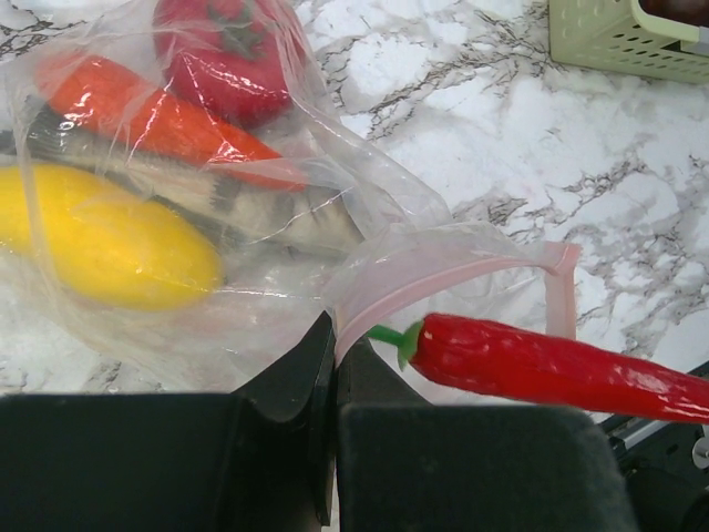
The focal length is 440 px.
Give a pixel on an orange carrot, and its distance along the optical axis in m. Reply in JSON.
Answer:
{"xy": [156, 115], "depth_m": 0.242}

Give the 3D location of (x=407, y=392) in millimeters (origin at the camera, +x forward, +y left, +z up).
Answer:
(81, -9, -23)

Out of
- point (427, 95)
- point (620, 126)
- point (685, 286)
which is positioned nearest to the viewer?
point (427, 95)

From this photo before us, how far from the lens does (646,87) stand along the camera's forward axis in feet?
1.311

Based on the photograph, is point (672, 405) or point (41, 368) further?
point (41, 368)

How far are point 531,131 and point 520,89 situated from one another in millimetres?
35

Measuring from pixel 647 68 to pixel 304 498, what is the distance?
456 millimetres

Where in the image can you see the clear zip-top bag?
(334, 188)

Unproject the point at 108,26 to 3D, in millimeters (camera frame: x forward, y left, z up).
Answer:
(251, 146, 144)

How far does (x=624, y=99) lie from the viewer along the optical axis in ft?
1.282

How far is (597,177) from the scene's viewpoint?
38.0 centimetres

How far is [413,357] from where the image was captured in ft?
0.546

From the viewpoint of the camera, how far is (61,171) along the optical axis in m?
0.230

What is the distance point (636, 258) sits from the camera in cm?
39.6

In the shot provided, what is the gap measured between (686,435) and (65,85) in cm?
56.3

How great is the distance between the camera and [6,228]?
221 millimetres

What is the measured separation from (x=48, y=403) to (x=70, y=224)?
233 millimetres

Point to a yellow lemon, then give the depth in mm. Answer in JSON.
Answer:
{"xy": [99, 238], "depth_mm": 229}

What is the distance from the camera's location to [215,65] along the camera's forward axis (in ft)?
0.837

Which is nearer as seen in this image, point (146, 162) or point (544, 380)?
point (544, 380)
